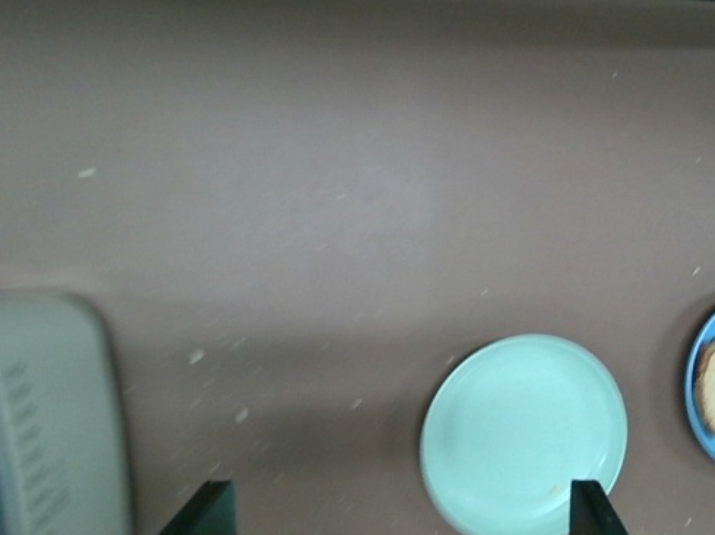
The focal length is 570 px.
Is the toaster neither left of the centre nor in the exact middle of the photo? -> no
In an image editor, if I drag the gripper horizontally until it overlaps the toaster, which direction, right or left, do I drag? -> left
